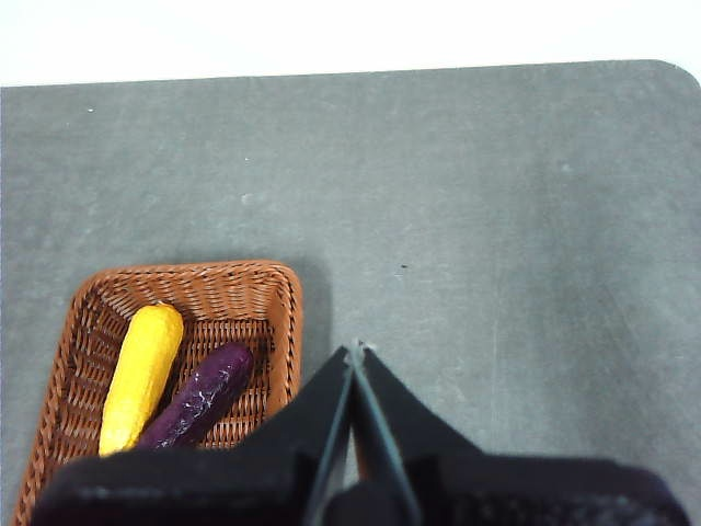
the dark purple vegetable at <203, 396> z distance from camera (inches): 15
pixel <668, 27> compared to pixel <301, 400>, nearer: pixel <301, 400>
pixel <343, 380> z-depth (inches): 4
which nearer pixel <562, 422> or pixel <450, 450>: pixel <450, 450>
